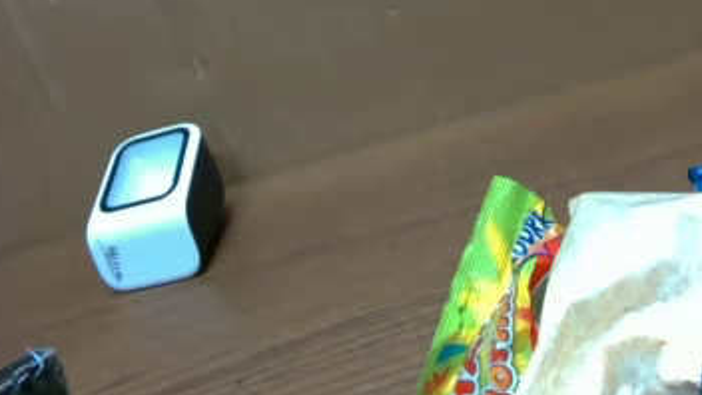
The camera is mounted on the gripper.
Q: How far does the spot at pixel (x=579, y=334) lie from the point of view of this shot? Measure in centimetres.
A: 26.2 cm
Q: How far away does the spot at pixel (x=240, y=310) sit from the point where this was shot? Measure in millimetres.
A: 468 mm
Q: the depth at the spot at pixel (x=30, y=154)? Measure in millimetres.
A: 664 mm
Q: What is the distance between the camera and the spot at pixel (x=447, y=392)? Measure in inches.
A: 12.1 in
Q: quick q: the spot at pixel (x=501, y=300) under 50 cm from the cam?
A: Yep
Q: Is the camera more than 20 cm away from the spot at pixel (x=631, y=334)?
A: Yep
